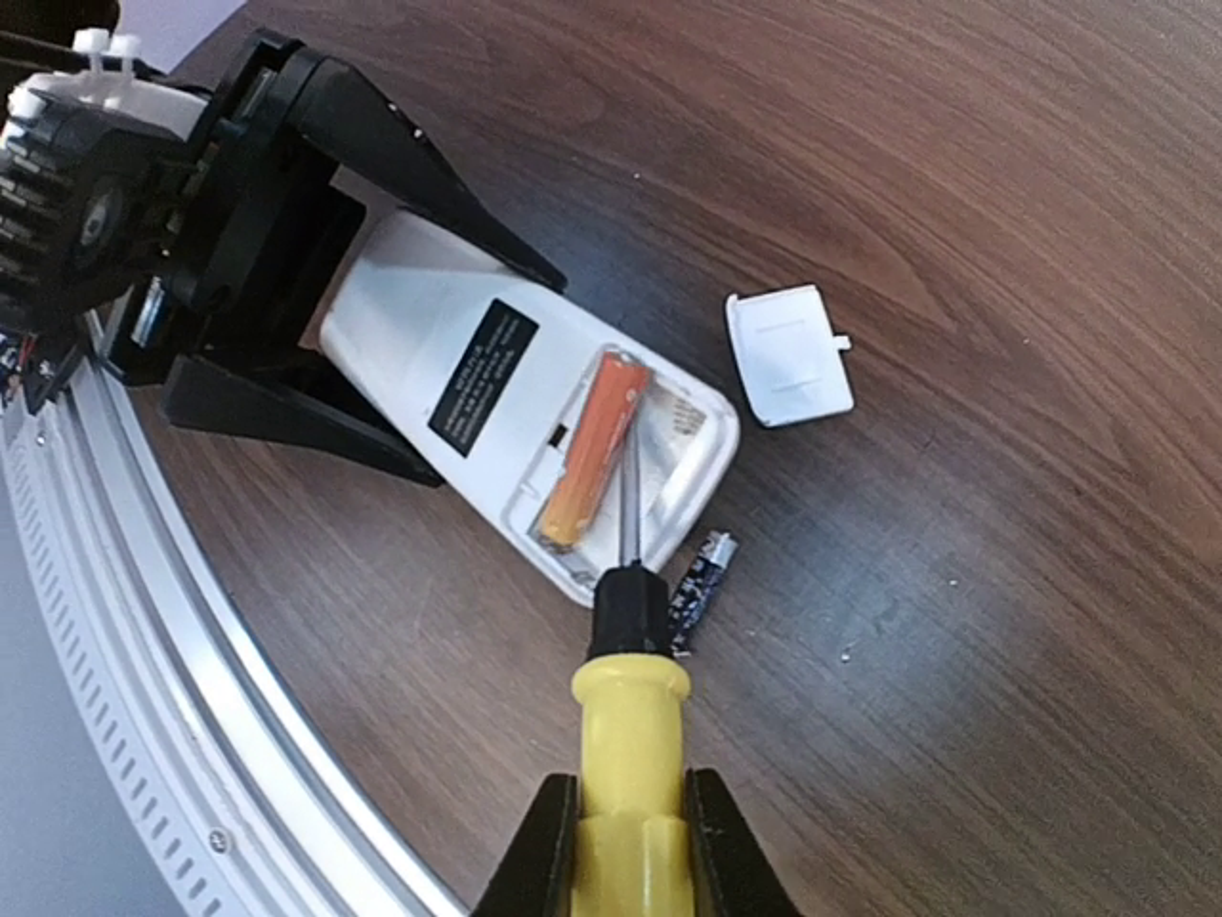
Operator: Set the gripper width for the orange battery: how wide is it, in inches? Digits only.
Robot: 0.4
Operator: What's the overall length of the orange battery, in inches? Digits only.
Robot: 1.7
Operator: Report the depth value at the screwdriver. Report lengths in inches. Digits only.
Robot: 3.4
